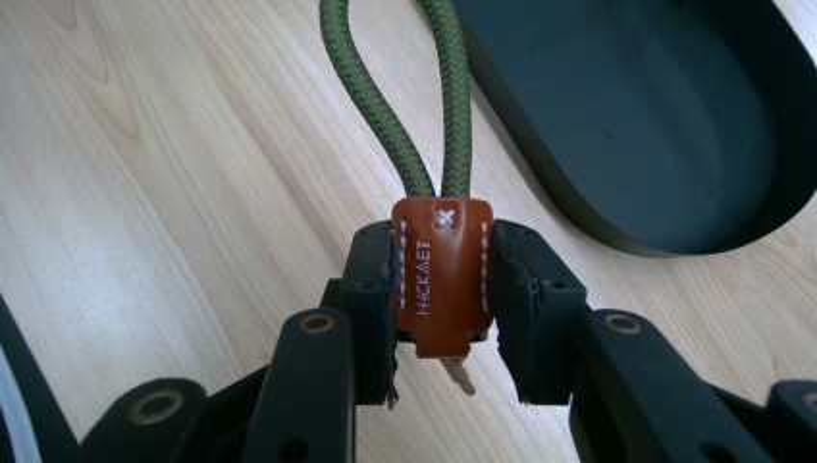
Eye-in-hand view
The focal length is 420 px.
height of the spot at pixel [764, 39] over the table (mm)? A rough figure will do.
19mm.
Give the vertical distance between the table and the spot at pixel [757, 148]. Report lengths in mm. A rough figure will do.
0mm.
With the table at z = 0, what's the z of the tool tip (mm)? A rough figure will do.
118mm.
